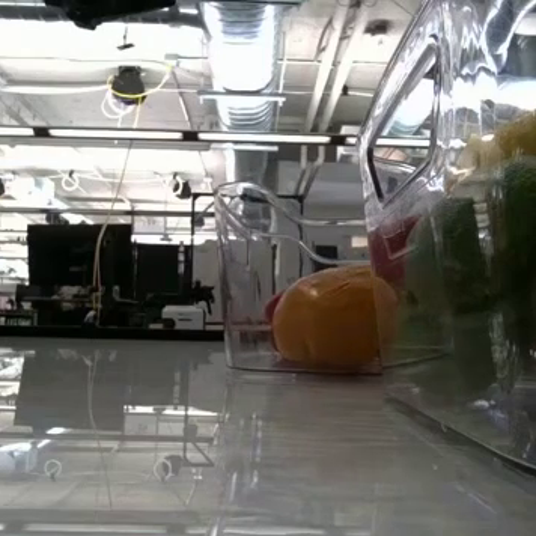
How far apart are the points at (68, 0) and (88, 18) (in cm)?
2.0
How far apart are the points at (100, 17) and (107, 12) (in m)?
0.008
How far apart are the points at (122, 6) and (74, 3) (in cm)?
4.3
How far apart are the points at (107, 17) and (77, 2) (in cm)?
2.7
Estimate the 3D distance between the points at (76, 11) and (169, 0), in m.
0.087
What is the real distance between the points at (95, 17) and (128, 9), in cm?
3.0
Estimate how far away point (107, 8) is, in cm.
43.1
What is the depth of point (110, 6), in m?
0.431
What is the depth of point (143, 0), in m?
0.430
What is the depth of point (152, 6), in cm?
43.1
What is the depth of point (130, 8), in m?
0.431
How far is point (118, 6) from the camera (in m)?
0.431
